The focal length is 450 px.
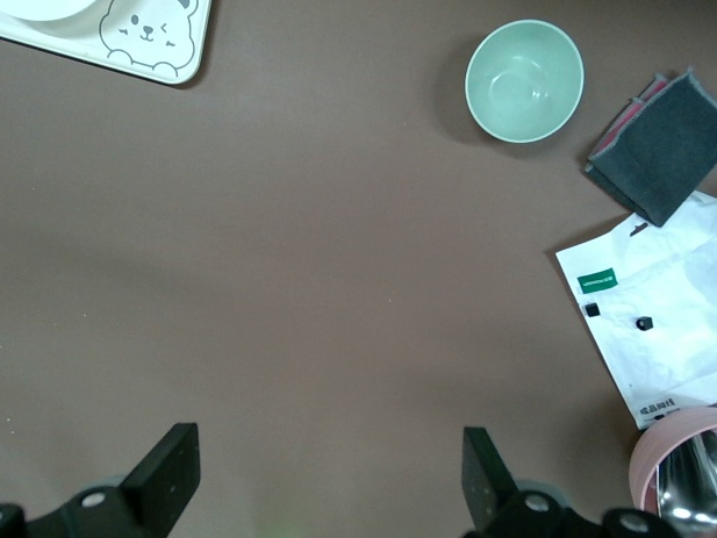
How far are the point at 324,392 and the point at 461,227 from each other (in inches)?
11.07

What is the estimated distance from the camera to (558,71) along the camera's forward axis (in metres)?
0.475

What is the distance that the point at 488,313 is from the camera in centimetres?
56.5

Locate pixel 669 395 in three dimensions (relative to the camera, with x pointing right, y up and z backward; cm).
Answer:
(39.5, -16.1, -55.9)

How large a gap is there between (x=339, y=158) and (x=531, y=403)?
1.311 feet

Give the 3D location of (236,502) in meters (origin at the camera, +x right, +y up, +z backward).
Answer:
(-0.177, -0.339, -0.646)

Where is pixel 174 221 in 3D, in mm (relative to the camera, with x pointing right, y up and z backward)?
(-233, 60, -574)

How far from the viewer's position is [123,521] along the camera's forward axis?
0.323ft

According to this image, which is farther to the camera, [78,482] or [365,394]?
[78,482]

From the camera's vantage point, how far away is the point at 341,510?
25.02 inches

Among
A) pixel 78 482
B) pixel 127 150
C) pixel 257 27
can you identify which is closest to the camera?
pixel 257 27

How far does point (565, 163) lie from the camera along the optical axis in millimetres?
523

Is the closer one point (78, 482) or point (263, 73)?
point (263, 73)

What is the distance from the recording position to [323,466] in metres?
0.624

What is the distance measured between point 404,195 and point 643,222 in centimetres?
28.2

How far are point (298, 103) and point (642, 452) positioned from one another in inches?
23.22

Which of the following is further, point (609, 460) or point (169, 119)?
point (609, 460)

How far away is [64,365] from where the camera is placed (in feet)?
2.047

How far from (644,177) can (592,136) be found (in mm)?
74

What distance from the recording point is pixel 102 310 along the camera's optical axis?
60.3 cm

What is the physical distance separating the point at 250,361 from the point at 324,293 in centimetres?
14.1

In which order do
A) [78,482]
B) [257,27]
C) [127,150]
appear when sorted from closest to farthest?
[257,27] < [127,150] < [78,482]

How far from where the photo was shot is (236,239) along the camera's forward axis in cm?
57.2
